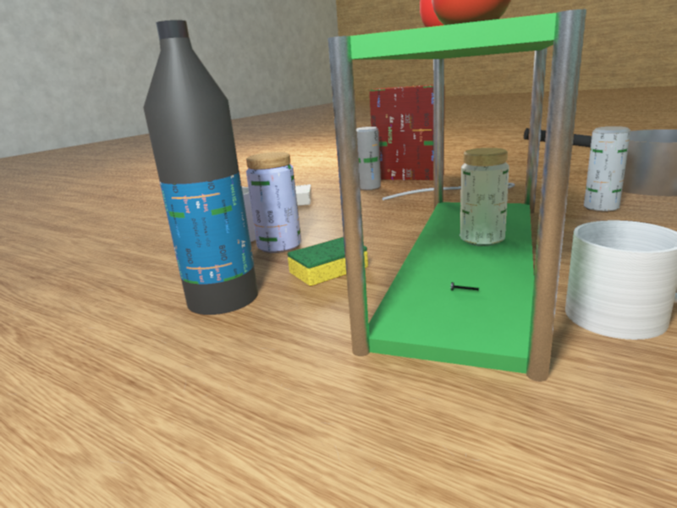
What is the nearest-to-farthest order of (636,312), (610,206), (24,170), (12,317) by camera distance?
1. (636,312)
2. (12,317)
3. (610,206)
4. (24,170)

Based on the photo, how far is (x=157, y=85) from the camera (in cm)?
46.1

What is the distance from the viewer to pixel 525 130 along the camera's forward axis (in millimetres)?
887

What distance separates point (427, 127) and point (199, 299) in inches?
28.03

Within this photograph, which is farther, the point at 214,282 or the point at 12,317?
the point at 12,317

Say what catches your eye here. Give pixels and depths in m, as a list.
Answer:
- box (404,131): 1.068 m
- bottle (199,177): 0.481 m
- can (607,168): 0.744 m
- jar (273,201): 0.678 m

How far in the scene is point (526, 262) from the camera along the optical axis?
571 mm

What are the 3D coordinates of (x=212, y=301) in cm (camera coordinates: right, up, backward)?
(-14.5, -5.5, -53.2)

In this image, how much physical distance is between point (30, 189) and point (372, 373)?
1398mm

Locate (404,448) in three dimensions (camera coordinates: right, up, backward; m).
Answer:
(0.047, -0.137, -0.327)

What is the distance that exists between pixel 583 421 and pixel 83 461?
36.7 cm

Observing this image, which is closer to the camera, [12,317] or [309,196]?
[12,317]

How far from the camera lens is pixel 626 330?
0.426 metres

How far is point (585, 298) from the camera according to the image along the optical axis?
443mm

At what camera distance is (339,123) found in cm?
36.0

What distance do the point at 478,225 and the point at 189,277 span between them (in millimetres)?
372

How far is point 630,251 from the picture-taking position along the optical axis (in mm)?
401

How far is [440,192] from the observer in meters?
0.838
